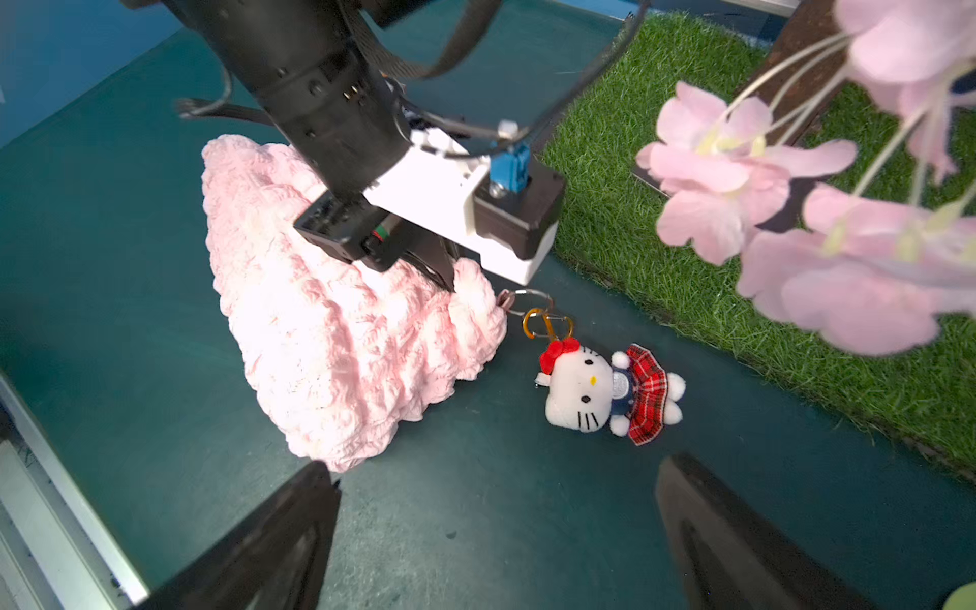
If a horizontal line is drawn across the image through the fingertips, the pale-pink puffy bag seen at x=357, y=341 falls above it.
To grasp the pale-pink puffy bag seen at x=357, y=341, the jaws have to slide left.
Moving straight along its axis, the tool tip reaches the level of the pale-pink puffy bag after 12.5 cm.
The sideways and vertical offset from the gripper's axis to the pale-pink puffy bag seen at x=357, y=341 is 8.7 cm to the left and 4.0 cm down.
